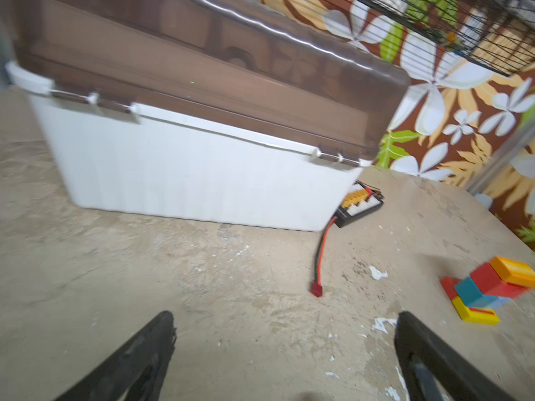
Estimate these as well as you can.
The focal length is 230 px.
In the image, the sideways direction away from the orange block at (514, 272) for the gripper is left.
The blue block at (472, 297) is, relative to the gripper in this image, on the right.
